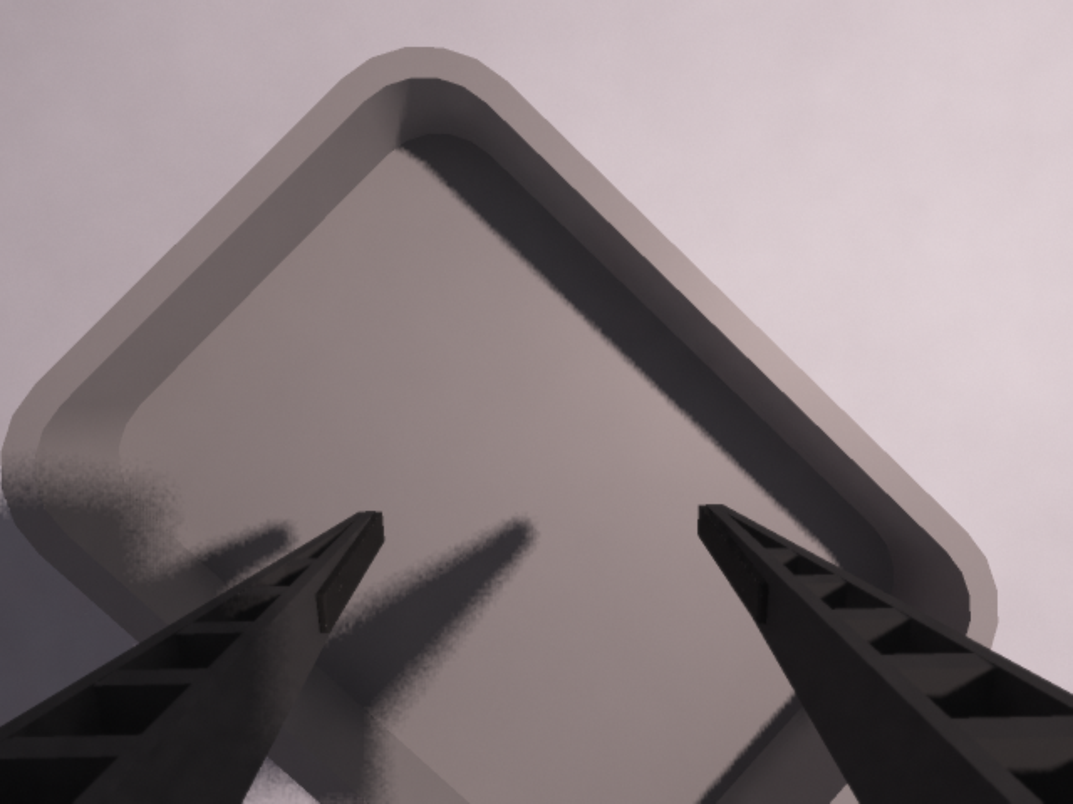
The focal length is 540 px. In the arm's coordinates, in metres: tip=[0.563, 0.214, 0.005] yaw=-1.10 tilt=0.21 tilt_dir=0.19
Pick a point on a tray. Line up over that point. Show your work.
Tray: at (492, 454)
Where the gripper would land: (528, 484)
Error right in the image ≈ -0.011 m
Error up in the image ≈ 0.010 m
Image right, in the arm's axes = (cos(yaw), sin(yaw)) = (cos(-1.10), sin(-1.10)) = (0.454, -0.891)
Image up, in the arm's axes = (-sin(yaw), cos(yaw)) = (0.891, 0.454)
Move = error right × image right + error up × image up = -0.011 × (0.454, -0.891) + 0.010 × (0.891, 0.454) = (0.004, 0.014) m
New position = tip + move = (0.563, 0.214) + (0.004, 0.014) = (0.567, 0.228) m
Distance to move = √(0.004² + 0.014²) = 0.015 m
Lined up already (within 0.02 m)? 0.015 < 0.02, so yes
